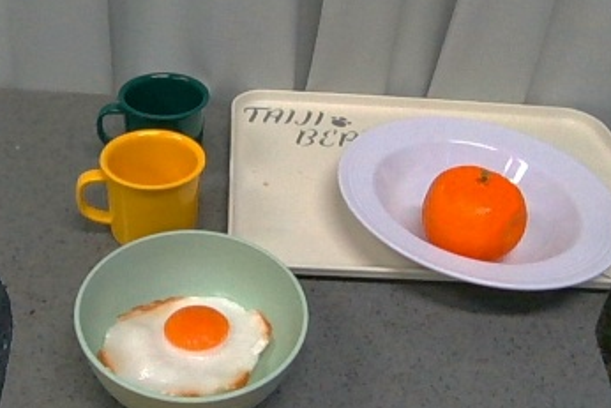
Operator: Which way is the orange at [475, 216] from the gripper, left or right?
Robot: Right.
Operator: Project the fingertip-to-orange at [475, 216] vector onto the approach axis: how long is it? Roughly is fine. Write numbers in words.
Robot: Thirty-five centimetres.
